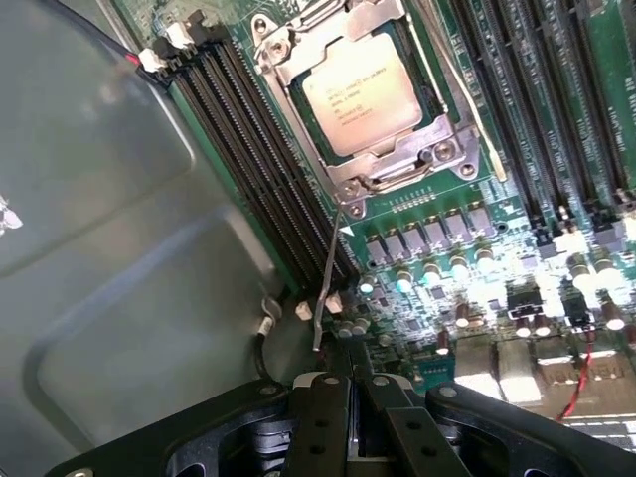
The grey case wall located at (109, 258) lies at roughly 0.153 m from the camera.
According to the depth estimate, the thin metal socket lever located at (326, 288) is 0.205 m from the camera.
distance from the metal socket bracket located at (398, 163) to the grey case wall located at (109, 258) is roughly 0.127 m
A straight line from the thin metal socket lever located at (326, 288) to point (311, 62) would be 0.109 m long.
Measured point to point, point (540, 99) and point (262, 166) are 0.127 m apart.
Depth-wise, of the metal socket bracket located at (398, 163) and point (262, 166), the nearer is the metal socket bracket located at (398, 163).
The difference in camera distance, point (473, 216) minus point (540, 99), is 0.027 m.
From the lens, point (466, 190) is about 0.177 m away.
